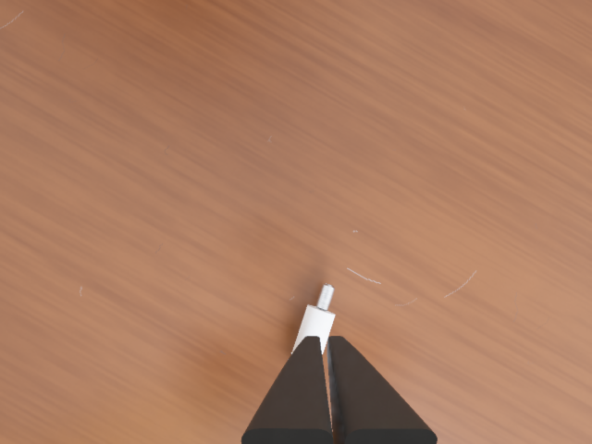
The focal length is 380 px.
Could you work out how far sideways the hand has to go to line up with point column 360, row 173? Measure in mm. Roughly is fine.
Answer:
Right 19 mm.
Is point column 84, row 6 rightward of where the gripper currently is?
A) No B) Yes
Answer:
A
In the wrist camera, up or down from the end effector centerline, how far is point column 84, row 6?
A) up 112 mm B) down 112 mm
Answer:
A
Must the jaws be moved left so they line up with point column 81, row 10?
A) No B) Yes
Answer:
B
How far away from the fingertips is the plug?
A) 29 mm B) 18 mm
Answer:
B
